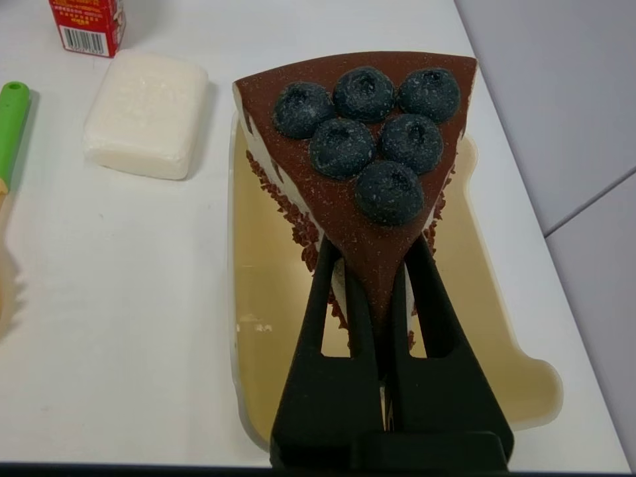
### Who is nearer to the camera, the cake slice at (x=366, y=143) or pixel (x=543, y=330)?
The cake slice at (x=366, y=143).

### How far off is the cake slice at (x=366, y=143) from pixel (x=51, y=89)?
About 0.266 metres.

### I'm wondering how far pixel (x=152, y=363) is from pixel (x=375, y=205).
About 0.169 metres.

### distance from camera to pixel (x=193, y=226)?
About 0.264 metres.

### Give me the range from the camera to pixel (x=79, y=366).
About 0.212 metres.

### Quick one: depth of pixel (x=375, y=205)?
About 0.104 metres.

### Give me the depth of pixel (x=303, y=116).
About 0.118 metres.

